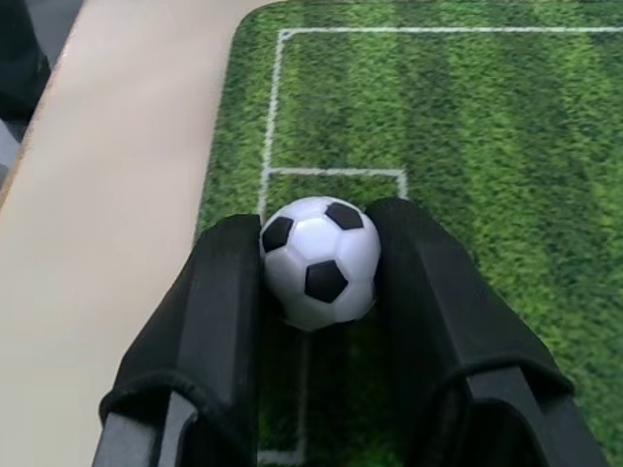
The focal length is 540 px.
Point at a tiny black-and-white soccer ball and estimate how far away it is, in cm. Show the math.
Pixel: (321, 263)
Edges: (306, 198), (337, 322)
Apparent size = sqrt((337 - 306)^2 + (322 - 198)^2) = 128 px
Real size ≈ 2.0 cm
Distance from the camera = focal length * real size / apparent size = 540 * 2.0 / 128 = 8.4 cm
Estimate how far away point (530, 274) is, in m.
0.100
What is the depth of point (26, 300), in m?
0.109
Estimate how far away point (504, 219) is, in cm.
10.7
